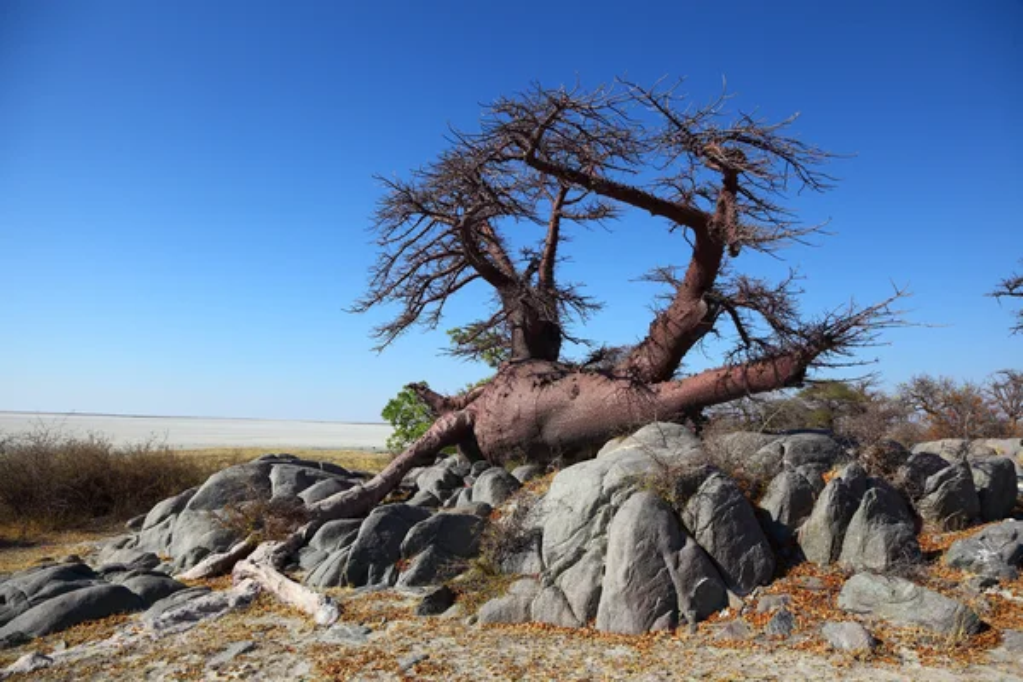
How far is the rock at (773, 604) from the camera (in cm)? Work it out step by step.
Endpoints: (756, 604), (790, 603)
Actual span: about 29.1 cm
Span in the image = sqrt((790 - 756)^2 + (604 - 603)^2) = 34 px
Focal length: about 710 px
Distance from the camera = focal length * actual span / span in the image = 710 * 29.1 / 34 = 607.7 cm
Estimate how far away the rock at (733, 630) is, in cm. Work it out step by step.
Endpoints: (715, 632), (752, 632)
Actual span: about 31.2 cm
Span in the image = 752 - 715 = 37 px
Distance from the camera = focal length * actual span / span in the image = 710 * 31.2 / 37 = 598.7 cm
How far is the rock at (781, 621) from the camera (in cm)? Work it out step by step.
Endpoints: (765, 625), (795, 625)
Actual span: about 25.0 cm
Span in the image = 795 - 765 = 30 px
Distance from the camera = focal length * actual span / span in the image = 710 * 25.0 / 30 = 591.7 cm
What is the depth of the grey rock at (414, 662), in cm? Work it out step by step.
Endpoints: (398, 670), (426, 653)
Actual span: about 26.5 cm
Span in the image = sqrt((426 - 398)^2 + (670 - 653)^2) = 33 px
Distance from the camera = focal length * actual span / span in the image = 710 * 26.5 / 33 = 570.2 cm
